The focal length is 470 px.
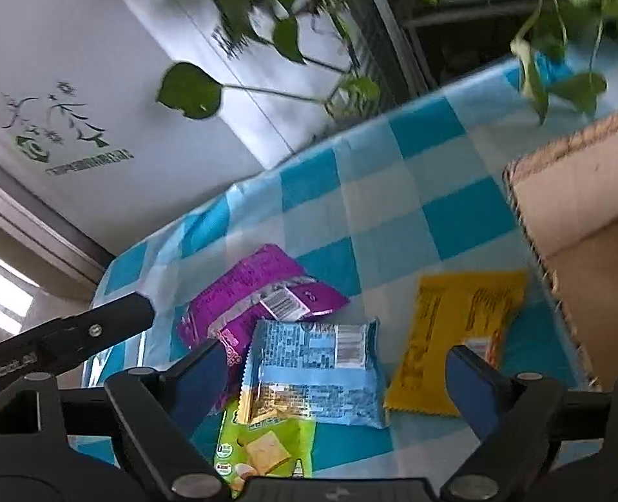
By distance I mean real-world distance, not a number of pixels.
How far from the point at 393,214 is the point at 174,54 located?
8.23 inches

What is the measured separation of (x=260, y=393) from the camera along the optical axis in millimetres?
263

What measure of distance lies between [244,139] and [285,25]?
130 mm

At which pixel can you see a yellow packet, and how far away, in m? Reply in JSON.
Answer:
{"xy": [458, 318], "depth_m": 0.254}

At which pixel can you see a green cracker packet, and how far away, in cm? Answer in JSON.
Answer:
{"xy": [264, 446], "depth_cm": 27.0}

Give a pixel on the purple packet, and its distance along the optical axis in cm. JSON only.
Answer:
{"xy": [255, 296], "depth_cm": 32.1}

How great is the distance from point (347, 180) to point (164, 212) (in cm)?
29.6

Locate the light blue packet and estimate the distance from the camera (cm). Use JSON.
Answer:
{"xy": [313, 369], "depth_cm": 26.9}

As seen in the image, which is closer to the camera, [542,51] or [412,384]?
[412,384]

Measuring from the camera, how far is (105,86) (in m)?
0.39

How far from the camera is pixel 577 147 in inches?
7.81

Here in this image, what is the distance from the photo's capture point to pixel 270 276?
13.33 inches

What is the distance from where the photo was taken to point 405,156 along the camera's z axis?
0.38 m

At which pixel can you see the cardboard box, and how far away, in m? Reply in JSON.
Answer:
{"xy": [563, 247], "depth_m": 0.245}

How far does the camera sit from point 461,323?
0.25 m

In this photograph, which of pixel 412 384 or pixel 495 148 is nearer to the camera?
pixel 412 384

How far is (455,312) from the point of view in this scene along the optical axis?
0.845ft

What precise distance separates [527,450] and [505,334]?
0.637 ft

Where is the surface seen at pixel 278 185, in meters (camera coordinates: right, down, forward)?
(-0.028, -0.060, 0.435)

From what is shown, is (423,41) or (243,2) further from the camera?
(423,41)

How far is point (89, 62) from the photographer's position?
367mm

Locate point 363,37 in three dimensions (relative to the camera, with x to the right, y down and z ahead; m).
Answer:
(0.071, -0.284, 0.595)
